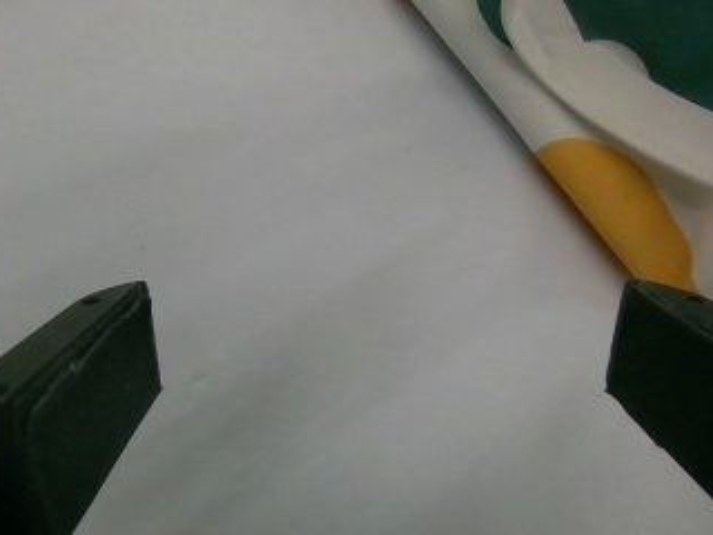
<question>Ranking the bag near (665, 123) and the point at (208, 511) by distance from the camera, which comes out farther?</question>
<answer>the bag near (665, 123)</answer>
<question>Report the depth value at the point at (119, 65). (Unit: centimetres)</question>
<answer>18.6 centimetres</answer>
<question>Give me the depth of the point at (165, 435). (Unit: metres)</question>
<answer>0.131 metres</answer>
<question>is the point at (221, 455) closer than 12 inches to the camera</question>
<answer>yes</answer>
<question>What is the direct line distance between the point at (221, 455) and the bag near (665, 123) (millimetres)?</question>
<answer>178 millimetres</answer>
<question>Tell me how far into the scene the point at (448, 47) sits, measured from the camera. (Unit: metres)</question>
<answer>0.226 metres</answer>
